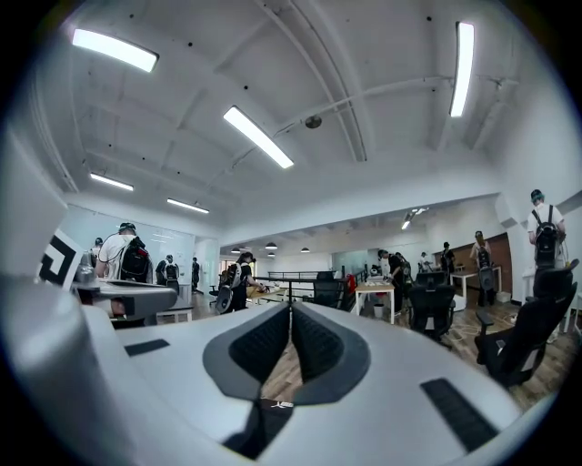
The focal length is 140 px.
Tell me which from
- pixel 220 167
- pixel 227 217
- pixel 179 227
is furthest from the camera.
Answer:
pixel 227 217

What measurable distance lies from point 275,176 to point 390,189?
2.77 metres

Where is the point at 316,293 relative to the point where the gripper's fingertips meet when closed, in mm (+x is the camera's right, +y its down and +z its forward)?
(432, 1046, 2298)

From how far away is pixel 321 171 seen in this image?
3.11 m

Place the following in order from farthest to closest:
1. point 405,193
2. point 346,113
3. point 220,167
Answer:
point 220,167 > point 405,193 > point 346,113

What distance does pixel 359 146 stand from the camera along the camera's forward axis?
233.2 cm

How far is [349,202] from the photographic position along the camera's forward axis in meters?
2.63

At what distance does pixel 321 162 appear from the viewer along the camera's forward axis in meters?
2.98

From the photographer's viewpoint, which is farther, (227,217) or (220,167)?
(227,217)

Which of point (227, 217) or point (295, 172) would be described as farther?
point (227, 217)

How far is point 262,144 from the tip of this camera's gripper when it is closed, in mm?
1976

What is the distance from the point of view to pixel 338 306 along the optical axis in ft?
7.37

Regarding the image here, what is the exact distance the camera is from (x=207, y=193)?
3844 mm

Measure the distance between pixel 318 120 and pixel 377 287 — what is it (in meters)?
3.15

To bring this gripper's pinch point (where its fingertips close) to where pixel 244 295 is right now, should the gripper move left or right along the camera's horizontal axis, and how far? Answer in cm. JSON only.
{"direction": "left", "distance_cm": 83.8}

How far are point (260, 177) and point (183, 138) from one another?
210.3 centimetres

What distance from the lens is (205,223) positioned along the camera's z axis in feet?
14.63

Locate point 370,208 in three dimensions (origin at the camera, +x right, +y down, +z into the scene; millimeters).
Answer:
(1446, -481, 2369)

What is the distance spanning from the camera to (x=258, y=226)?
391.9cm

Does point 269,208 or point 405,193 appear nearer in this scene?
point 405,193

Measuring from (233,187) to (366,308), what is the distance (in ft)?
17.18

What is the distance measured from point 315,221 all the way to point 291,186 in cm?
127.0

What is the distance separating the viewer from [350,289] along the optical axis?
8.681 ft

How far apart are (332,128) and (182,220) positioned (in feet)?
16.08

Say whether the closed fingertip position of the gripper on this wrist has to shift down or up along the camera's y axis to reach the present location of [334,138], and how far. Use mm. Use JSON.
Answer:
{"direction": "up", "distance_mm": 1919}

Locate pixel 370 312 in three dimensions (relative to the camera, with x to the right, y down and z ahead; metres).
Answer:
(1.887, 1.932, 2.852)

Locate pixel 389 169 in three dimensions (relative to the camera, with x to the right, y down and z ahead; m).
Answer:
(1.919, -1.297, 2.272)
